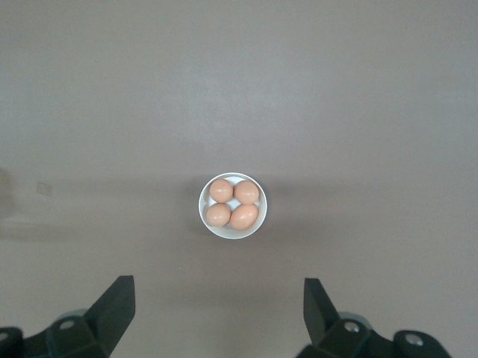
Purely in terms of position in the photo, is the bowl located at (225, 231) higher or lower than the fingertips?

Higher.

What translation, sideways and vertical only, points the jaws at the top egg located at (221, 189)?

1.9cm to the left / 0.5cm up.

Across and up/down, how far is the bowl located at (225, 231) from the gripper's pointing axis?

1.4cm to the left / 7.2cm down.

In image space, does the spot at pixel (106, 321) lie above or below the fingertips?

Below.

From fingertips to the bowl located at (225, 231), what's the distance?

35.4cm.

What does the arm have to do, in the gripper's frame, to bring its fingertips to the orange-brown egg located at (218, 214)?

2.4cm to the left / 3.8cm down / 33.1cm forward.

